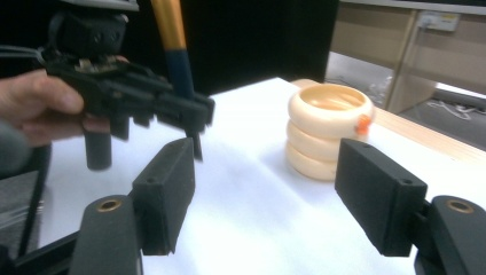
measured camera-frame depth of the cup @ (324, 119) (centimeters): 27.5
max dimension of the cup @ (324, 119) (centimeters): 13.1
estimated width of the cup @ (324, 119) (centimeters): 9.2
